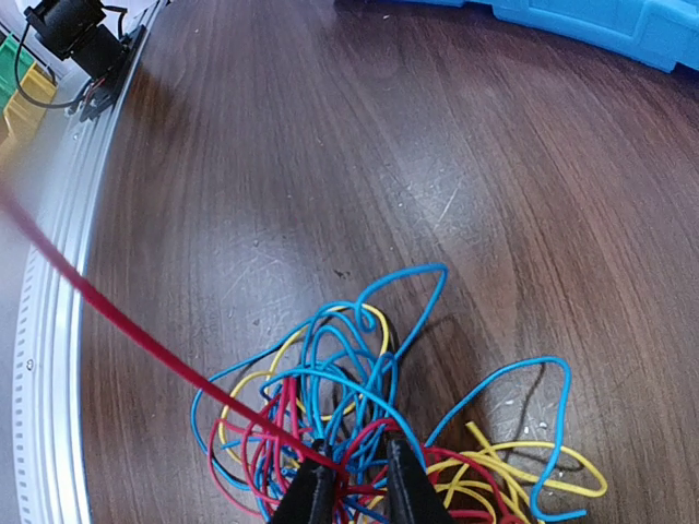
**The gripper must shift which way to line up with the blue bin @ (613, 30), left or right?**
right

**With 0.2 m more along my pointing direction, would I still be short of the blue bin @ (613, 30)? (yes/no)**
no

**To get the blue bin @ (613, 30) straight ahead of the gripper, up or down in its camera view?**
up

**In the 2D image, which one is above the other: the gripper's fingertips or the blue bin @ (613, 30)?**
the blue bin @ (613, 30)

